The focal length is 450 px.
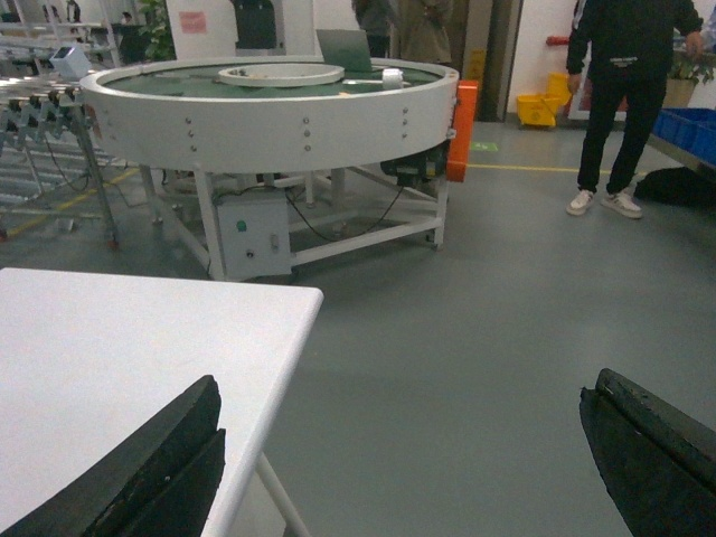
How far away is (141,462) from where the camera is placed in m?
0.074

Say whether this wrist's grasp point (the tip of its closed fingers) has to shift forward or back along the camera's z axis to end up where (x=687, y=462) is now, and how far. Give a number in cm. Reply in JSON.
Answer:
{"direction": "back", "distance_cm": 2.5}

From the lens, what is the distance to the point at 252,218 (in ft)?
5.456

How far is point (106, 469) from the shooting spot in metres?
0.073

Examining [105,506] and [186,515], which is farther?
[186,515]

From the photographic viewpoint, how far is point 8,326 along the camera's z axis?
0.549 metres

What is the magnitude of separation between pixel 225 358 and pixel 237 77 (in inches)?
70.72

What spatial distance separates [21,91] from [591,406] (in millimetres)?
2586

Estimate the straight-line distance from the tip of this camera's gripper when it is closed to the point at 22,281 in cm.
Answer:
73.9

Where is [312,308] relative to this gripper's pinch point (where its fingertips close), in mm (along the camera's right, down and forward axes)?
(-84, 8, 473)

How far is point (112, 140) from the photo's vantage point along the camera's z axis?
64.32 inches

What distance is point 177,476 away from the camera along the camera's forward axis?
83 millimetres

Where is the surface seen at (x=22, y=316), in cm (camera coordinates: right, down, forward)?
(-44.1, 4.0, 56.5)

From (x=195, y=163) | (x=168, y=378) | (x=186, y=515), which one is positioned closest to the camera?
(x=186, y=515)

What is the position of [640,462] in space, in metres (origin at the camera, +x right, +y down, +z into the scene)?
(0.048, 0.032, 0.082)

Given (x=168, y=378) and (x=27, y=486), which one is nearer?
(x=27, y=486)

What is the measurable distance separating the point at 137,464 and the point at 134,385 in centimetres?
43.9

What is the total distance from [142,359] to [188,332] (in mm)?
58

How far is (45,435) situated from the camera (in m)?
0.403

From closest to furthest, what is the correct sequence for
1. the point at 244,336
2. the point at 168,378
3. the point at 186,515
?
the point at 186,515, the point at 168,378, the point at 244,336

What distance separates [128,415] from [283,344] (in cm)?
16.6

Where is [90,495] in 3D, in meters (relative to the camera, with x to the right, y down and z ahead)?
(-0.043, 0.032, 0.069)

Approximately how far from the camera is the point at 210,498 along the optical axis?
0.324 feet

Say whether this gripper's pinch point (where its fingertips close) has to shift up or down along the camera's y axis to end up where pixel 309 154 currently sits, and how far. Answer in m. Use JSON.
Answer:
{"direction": "up", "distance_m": 0.457}

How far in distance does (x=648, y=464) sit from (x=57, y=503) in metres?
0.097

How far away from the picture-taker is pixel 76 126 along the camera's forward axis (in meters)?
2.038

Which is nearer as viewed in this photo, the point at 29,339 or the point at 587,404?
the point at 587,404
